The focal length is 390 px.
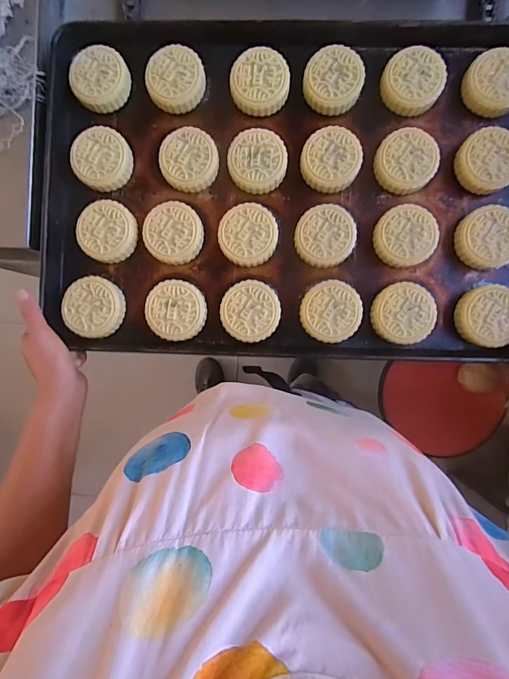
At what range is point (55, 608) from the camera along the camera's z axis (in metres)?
0.185

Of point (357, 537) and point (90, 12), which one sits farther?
point (90, 12)

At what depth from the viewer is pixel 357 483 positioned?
0.257 metres

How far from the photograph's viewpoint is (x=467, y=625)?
0.598 ft

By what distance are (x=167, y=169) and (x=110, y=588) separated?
0.431 m

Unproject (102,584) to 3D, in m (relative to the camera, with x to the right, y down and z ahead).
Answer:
(-0.075, 0.122, 0.193)

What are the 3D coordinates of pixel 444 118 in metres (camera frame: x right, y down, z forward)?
(0.233, -0.271, 0.477)

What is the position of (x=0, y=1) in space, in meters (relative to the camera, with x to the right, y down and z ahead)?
(-0.296, -0.393, 0.453)

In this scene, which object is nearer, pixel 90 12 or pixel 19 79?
pixel 19 79

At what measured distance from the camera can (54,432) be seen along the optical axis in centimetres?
40.1

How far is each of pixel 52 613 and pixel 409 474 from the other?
0.713 feet

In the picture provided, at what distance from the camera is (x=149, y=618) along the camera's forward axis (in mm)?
179

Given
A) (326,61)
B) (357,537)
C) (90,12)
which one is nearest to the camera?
(357,537)

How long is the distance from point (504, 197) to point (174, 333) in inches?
17.24

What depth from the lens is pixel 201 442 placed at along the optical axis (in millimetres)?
280

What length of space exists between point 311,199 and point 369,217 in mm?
75

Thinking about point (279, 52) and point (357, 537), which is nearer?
point (357, 537)

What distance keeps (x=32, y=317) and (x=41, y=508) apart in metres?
0.198

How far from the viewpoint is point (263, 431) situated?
0.293 m

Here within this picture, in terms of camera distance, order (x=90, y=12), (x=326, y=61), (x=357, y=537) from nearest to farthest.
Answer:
(x=357, y=537) → (x=326, y=61) → (x=90, y=12)

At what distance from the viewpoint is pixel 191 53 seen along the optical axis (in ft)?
1.531

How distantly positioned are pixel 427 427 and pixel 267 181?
69.1cm

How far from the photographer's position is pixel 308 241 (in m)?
0.459
